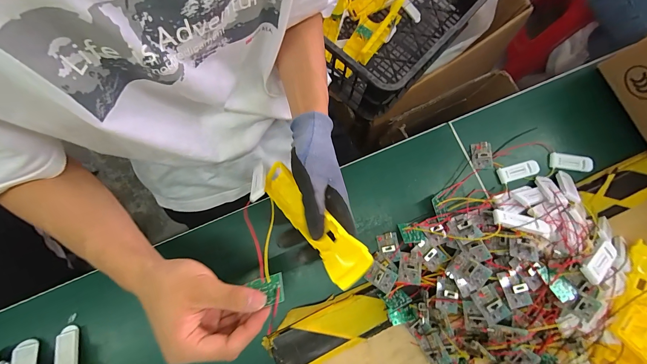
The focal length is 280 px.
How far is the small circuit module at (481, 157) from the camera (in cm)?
39.3
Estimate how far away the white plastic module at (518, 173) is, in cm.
38.8
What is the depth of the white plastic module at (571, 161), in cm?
40.2
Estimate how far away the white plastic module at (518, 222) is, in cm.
32.6
